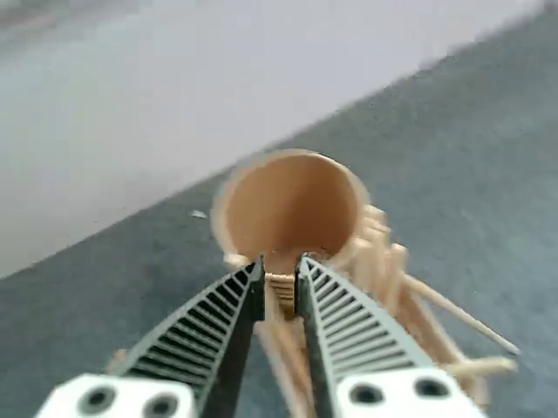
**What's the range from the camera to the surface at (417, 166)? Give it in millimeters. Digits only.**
437

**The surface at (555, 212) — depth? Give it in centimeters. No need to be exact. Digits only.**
37

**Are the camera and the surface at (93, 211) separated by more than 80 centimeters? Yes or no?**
no

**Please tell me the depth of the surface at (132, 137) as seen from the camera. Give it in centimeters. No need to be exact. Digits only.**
40

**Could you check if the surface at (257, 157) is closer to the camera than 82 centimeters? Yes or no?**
yes

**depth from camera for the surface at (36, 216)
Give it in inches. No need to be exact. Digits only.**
16

